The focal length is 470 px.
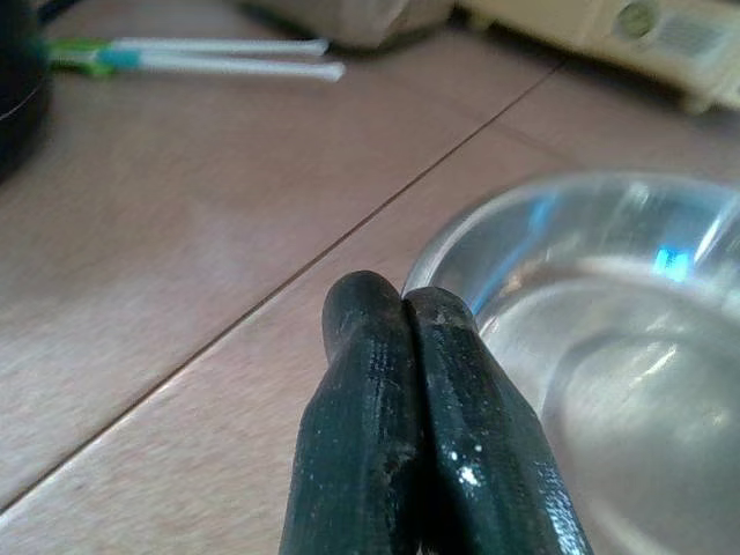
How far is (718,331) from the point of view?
6.83 inches

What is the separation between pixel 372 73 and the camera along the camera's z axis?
266 mm

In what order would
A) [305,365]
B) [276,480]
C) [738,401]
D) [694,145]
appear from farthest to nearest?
1. [694,145]
2. [738,401]
3. [305,365]
4. [276,480]

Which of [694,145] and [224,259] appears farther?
[694,145]

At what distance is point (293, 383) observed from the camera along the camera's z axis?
13.1 cm

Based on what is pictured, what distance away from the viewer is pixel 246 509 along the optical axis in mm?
107

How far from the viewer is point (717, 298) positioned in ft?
0.587

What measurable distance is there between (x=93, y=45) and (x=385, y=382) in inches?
9.28

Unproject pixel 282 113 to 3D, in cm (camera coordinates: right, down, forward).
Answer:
(-4.4, -7.9, 22.2)

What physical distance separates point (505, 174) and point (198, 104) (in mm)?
149

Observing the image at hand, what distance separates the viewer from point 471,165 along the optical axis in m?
0.220

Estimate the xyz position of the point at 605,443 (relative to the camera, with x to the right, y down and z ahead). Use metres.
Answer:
(0.071, 0.051, 0.140)

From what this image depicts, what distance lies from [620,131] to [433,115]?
118mm

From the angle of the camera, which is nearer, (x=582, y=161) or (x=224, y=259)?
(x=224, y=259)

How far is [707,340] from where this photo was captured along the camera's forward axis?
0.171 meters

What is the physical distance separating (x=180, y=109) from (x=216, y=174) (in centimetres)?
5.0

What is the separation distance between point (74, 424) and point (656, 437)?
0.167m

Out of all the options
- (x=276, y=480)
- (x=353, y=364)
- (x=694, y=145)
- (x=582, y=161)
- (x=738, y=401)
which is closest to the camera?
(x=353, y=364)

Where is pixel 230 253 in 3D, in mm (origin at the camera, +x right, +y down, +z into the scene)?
(-49, -8, 159)

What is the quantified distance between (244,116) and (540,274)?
0.494 feet

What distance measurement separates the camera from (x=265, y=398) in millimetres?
126

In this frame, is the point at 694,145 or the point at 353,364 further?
the point at 694,145

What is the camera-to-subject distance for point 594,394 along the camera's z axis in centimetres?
15.1
